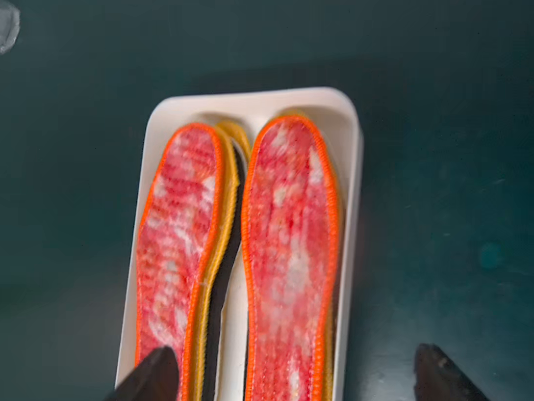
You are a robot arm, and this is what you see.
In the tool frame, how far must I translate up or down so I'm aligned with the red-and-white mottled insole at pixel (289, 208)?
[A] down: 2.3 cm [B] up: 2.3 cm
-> A
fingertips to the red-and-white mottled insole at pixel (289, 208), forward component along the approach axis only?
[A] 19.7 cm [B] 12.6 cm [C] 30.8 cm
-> B
